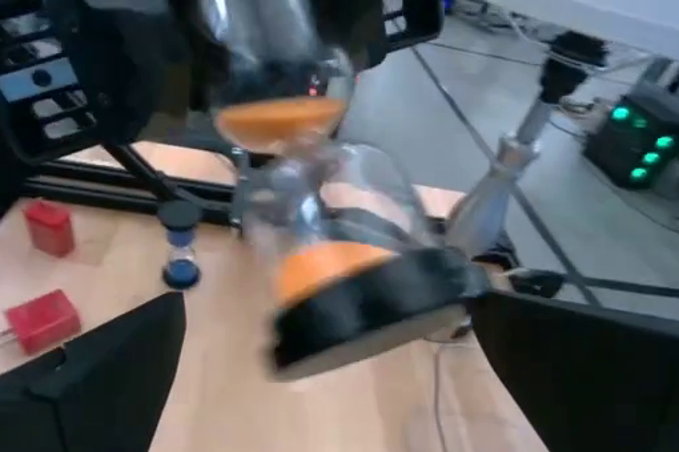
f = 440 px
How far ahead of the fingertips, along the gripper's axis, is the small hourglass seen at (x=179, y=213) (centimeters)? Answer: 35.9 cm
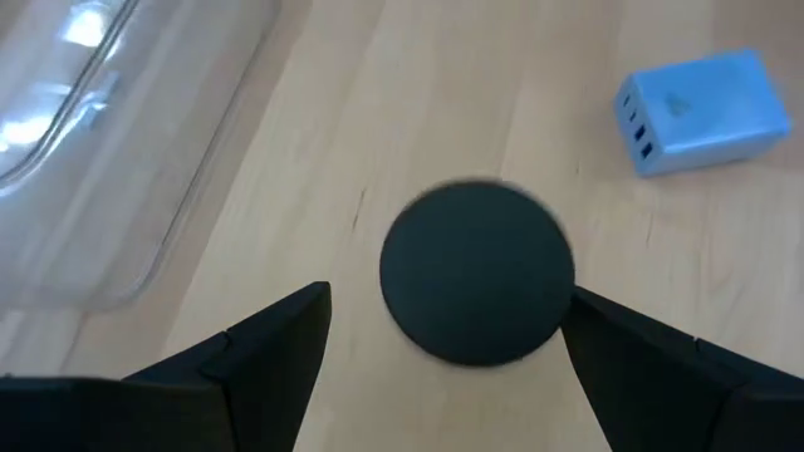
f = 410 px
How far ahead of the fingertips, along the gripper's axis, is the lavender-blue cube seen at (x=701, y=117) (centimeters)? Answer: 9.1 cm
